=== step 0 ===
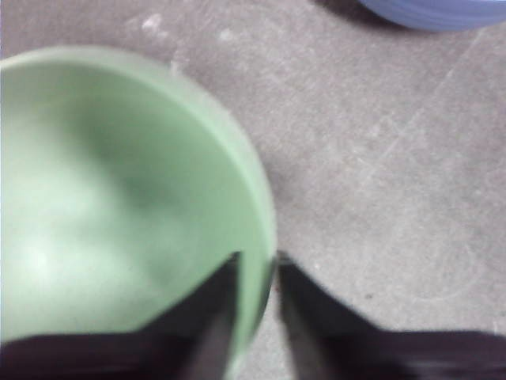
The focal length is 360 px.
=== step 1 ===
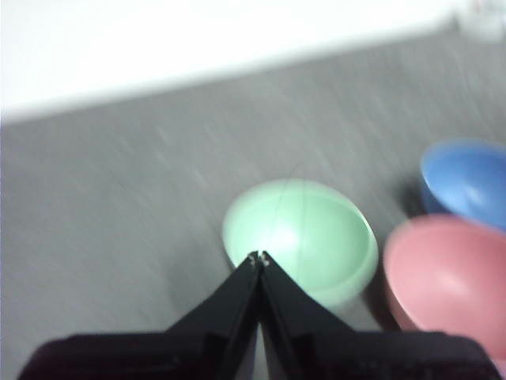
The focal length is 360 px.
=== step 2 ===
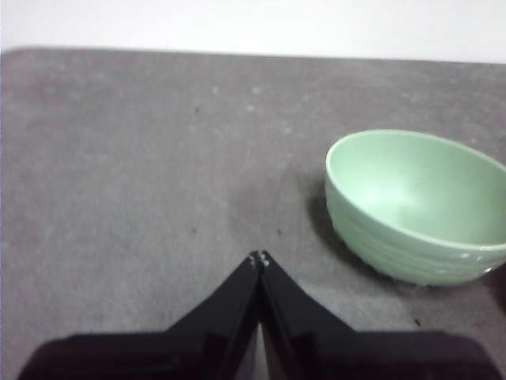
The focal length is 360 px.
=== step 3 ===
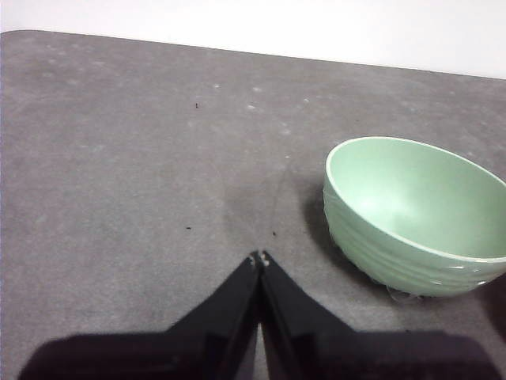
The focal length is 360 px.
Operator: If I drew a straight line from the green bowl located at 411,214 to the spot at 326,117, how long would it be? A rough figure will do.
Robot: 24 cm
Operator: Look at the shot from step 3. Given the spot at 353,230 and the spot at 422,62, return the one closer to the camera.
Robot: the spot at 353,230
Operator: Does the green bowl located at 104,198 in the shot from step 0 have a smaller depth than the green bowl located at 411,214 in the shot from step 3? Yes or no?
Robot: yes
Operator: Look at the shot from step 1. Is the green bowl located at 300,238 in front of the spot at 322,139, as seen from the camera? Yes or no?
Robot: yes
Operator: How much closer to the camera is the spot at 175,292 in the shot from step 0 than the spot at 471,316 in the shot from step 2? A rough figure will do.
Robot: 8 cm
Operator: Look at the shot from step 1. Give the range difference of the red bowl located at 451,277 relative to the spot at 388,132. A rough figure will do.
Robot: -21 cm
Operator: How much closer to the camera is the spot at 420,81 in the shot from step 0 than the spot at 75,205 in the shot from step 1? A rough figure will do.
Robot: 27 cm
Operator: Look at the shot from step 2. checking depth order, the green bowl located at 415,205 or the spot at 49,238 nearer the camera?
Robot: the spot at 49,238
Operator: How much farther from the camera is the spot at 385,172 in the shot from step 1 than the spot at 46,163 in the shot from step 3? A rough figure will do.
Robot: 17 cm
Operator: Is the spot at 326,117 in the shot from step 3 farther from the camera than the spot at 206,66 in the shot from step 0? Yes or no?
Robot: yes
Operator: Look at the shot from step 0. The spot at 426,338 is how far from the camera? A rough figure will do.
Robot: 6 cm
